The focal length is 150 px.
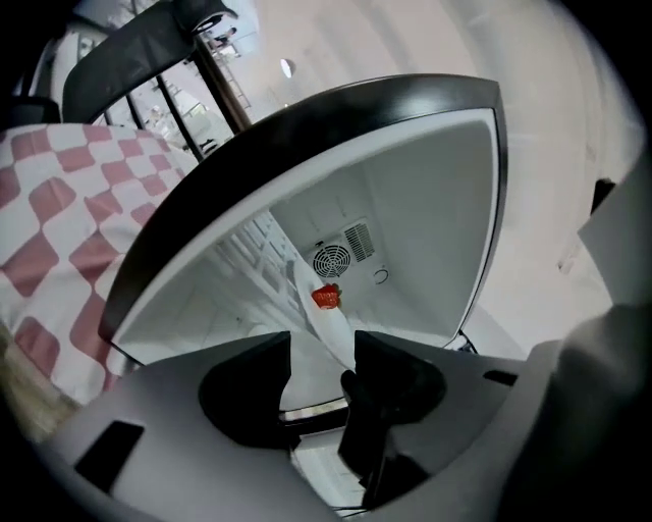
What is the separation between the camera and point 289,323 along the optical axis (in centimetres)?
39.7

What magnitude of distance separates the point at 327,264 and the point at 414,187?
20.6 centimetres

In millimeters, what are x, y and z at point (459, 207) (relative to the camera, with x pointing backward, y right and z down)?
(-113, 126, -48)

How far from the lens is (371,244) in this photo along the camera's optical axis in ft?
1.056

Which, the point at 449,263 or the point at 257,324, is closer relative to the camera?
the point at 449,263

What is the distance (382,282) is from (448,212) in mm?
285

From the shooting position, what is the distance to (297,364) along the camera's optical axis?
35.1 centimetres

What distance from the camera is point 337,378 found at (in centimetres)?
28.7

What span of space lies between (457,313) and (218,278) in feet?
1.439

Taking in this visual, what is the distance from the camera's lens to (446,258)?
16.7 centimetres

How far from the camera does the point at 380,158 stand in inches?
7.48

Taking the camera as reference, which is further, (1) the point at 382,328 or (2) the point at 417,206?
(1) the point at 382,328

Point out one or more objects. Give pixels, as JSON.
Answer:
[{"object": "red strawberry", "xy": [327, 298]}, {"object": "white plate", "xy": [324, 328]}]

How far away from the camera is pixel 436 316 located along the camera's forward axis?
0.256 m

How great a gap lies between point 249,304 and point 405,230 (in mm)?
361

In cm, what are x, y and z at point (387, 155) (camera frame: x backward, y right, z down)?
(-17.2, 8.1, -13.7)

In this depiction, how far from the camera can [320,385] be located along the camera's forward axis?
290 millimetres

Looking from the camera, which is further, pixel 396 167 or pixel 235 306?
pixel 235 306
